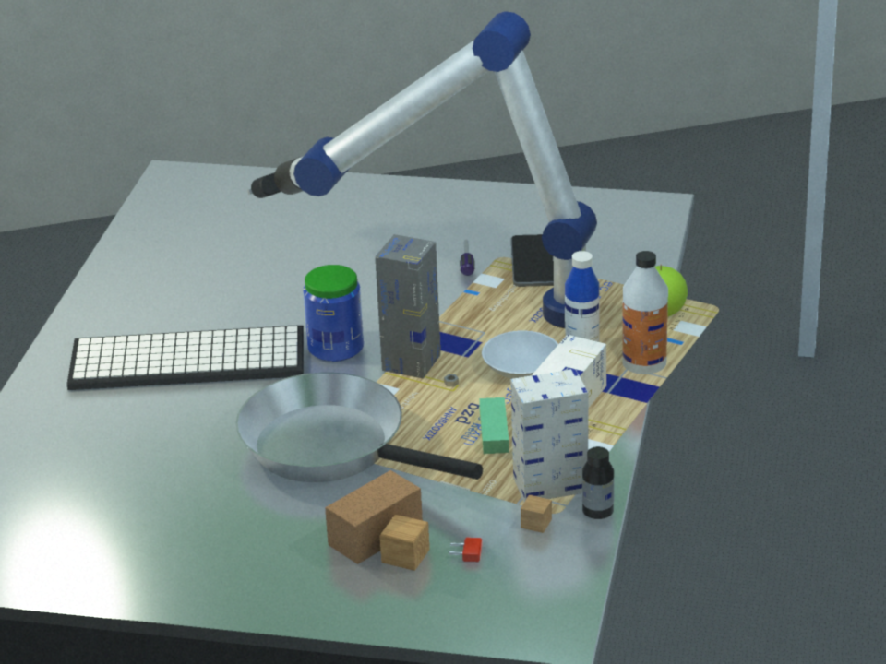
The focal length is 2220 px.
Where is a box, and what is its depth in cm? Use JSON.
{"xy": [549, 433], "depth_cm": 303.3}
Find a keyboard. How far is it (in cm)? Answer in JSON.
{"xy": [186, 357], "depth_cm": 341.0}
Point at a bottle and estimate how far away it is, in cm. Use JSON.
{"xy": [598, 484], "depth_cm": 301.8}
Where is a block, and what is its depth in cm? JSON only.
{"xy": [494, 425], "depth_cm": 320.8}
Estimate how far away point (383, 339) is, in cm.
335.0
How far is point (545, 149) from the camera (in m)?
3.335
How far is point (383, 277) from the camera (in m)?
3.289
